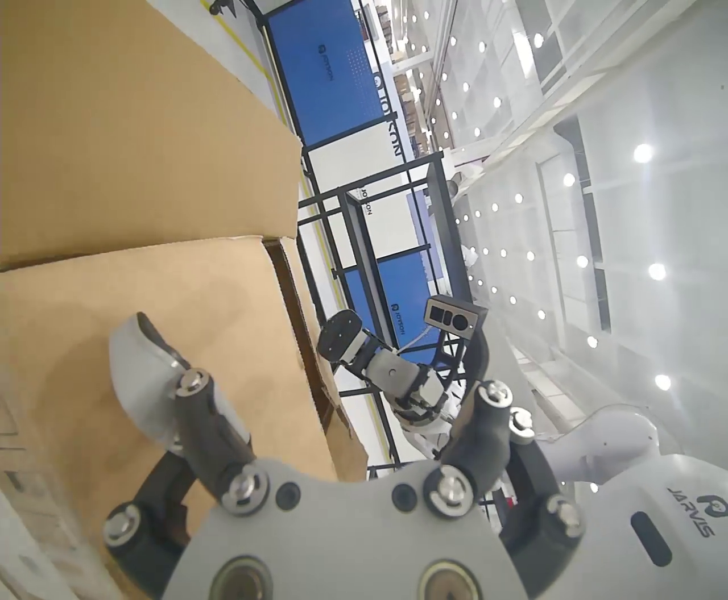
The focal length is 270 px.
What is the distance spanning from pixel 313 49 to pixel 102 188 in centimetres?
349.0

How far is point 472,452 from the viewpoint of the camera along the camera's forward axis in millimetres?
66

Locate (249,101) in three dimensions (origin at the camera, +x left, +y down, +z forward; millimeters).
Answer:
(79, -162, 211)

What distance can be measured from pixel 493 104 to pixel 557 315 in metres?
4.40

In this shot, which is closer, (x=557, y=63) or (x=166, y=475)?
(x=166, y=475)

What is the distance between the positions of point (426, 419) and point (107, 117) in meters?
0.36

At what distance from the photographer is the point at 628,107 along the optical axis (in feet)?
11.42

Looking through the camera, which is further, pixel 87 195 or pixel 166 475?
pixel 87 195

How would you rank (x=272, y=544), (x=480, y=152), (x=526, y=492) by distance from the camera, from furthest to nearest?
(x=480, y=152) → (x=526, y=492) → (x=272, y=544)

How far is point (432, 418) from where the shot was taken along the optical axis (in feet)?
1.04

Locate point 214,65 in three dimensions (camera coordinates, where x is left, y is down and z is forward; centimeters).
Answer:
(8.7, -15.5, 16.7)

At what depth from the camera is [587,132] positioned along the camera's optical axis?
4299 millimetres

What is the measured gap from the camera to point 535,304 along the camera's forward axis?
18.199 feet

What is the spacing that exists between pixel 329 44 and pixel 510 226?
4.62 m

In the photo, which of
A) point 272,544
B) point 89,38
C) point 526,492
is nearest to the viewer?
point 272,544

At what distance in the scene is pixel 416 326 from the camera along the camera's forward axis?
3122mm

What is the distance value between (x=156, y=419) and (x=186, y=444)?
19 millimetres

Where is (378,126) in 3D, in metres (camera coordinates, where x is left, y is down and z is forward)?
(-0.301, -1.797, 2.696)

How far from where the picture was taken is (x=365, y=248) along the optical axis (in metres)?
1.16

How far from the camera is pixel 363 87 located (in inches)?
102.21

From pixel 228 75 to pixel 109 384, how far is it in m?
0.21

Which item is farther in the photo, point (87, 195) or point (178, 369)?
point (87, 195)

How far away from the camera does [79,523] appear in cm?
8.4
